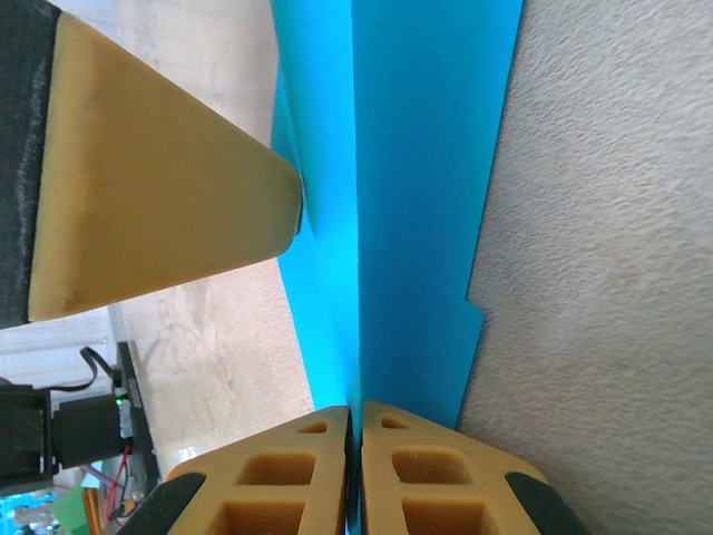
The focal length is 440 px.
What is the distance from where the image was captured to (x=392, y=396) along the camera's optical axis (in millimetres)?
90

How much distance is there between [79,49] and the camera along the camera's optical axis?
50 millimetres

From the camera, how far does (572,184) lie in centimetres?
6.4

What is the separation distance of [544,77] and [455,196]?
0.023 metres

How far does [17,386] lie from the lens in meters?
0.394

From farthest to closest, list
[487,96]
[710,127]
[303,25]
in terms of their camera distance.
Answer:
[303,25]
[487,96]
[710,127]

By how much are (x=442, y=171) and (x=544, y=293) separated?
27 mm

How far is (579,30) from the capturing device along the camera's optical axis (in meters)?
0.062

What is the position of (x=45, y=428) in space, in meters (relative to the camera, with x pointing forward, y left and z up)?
(0.390, 0.277, -0.147)

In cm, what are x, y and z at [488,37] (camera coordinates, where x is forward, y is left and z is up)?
(7.1, -2.2, 3.7)

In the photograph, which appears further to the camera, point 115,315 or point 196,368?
point 115,315

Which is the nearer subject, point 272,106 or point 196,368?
point 272,106

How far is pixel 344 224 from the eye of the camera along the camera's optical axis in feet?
0.307

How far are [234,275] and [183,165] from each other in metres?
0.132

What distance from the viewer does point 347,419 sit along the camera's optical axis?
8.3cm

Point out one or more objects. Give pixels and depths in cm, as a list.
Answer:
- blue paper (412, 167): 8.0 cm

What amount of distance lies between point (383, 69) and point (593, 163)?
0.040m

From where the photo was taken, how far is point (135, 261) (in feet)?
0.199
